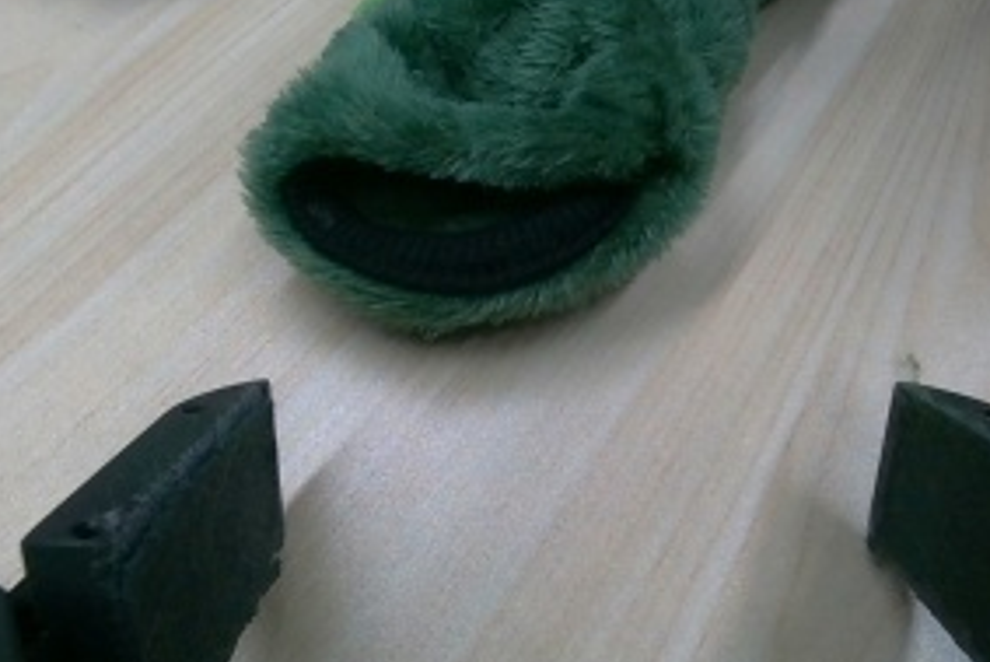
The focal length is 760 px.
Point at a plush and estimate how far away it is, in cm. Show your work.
Pixel: (477, 159)
Endpoints: (243, 147), (715, 147)
Apparent span = 715 - 243 = 472 px
Physical span: about 6.6 cm
Distance = focal length * physical span / apparent span = 760 * 6.6 / 472 = 10.6 cm
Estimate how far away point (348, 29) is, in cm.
11.1
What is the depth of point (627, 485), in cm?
10.7
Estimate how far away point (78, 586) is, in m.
0.054
